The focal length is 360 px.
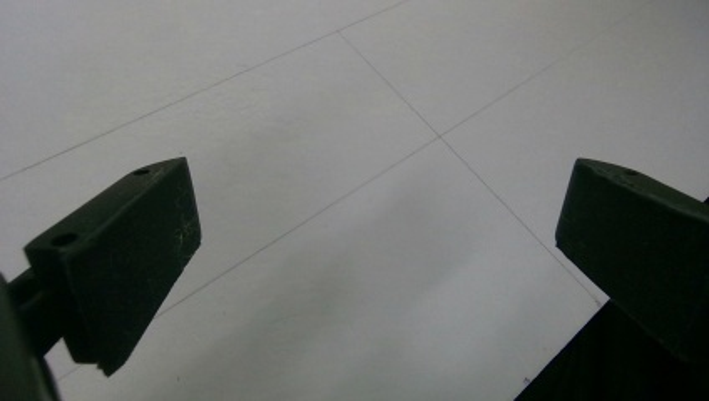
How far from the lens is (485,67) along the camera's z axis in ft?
0.705

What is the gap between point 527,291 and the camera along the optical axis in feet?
0.519

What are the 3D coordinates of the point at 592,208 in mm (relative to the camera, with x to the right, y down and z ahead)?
(53, 2, 80)

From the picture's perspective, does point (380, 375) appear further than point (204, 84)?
No

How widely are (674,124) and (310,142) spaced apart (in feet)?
0.688

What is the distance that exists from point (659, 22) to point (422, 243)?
0.243m

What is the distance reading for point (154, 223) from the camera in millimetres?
71

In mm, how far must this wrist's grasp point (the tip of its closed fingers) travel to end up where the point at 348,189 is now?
65

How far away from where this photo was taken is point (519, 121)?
0.655 ft

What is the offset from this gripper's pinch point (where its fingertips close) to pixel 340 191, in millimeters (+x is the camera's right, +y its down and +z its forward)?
(-11, 0, 64)

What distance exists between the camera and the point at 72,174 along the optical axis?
6.39 inches

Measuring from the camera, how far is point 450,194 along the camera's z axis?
17.6 cm

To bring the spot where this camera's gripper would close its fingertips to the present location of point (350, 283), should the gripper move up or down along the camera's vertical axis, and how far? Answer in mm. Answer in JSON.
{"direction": "down", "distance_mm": 39}

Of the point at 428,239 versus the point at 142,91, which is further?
the point at 142,91

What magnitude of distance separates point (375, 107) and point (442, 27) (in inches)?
3.15

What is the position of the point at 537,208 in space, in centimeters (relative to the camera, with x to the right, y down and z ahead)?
(9.0, 0.4, 17.7)

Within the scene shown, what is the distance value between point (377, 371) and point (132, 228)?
10.7 centimetres

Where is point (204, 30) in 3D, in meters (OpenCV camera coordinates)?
(-0.086, -0.098, 0.208)

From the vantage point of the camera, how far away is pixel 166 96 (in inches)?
7.32

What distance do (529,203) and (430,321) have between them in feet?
0.258

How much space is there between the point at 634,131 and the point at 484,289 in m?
0.137

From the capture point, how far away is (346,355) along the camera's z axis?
14.0 centimetres

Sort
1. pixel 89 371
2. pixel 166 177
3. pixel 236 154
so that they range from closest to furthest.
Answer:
pixel 166 177, pixel 89 371, pixel 236 154

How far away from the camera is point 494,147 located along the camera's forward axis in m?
0.190

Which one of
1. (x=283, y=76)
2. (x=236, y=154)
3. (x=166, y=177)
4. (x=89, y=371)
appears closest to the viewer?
(x=166, y=177)

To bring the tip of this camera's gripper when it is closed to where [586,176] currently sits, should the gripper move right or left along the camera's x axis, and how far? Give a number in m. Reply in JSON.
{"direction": "right", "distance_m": 0.047}

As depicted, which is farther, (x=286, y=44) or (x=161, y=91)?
(x=286, y=44)
